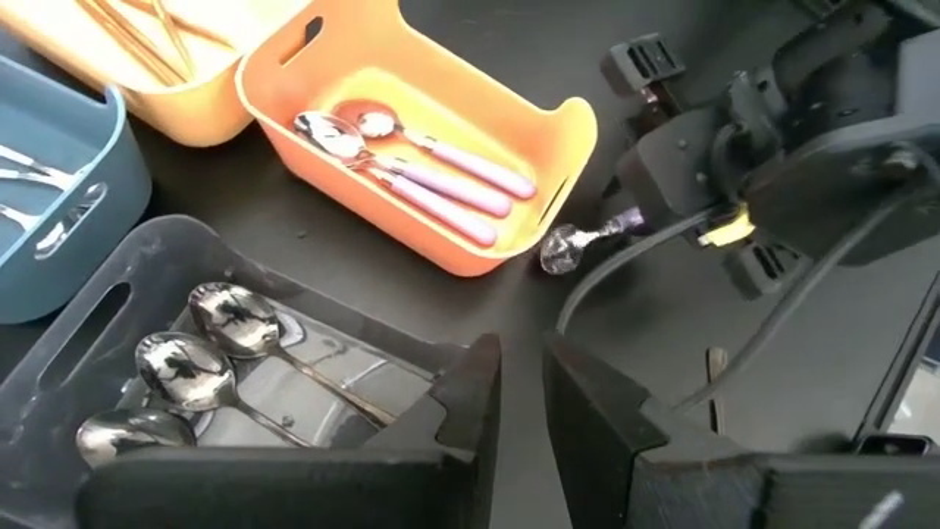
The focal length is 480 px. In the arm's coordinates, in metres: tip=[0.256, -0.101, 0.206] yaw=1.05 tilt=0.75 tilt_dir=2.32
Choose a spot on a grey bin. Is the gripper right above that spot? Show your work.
Grey bin: pixel (132, 294)
Where the gripper would land: (403, 414)
Offset right in the image ≈ -0.148 m
Offset up in the image ≈ 0.053 m
Image right, in the arm's axes = (cos(yaw), sin(yaw)) = (cos(1.05), sin(1.05)) = (0.498, 0.867)
Image up, in the arm's axes = (-sin(yaw), cos(yaw)) = (-0.867, 0.498)
Move = offset right × image right + offset up × image up = -0.148 × (0.498, 0.867) + 0.053 × (-0.867, 0.498) = (-0.120, -0.102) m
Goal = tip + move = (0.256, -0.101) + (-0.120, -0.102) = (0.136, -0.203) m
Length of the move = √((-0.120)² + (-0.102)²) = 0.157 m
Lined up (within 0.02 m)? 0.157 ≥ 0.02, so no
